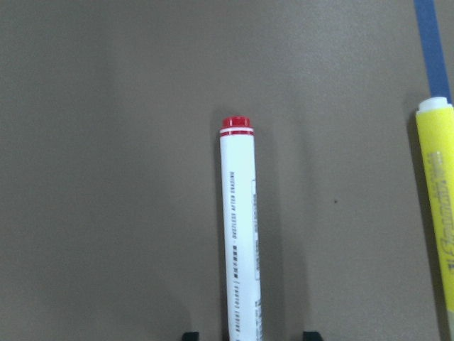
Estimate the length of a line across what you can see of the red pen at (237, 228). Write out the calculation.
True span ~ 1.5 cm
Edges: (223, 229), (257, 228)
Span in the image = sqrt((257 - 223)**2 + (229 - 228)**2) = 34 px
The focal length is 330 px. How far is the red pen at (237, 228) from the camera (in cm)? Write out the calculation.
Distance = focal length * true span / span in the image = 330 * 1.5 / 34 = 14.6 cm
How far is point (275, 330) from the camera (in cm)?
15.7
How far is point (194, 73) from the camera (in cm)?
16.4
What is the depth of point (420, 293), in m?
0.157
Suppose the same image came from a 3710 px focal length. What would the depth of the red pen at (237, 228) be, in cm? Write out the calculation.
Distance = focal length * true span / span in the image = 3710 * 1.5 / 34 = 163.7 cm
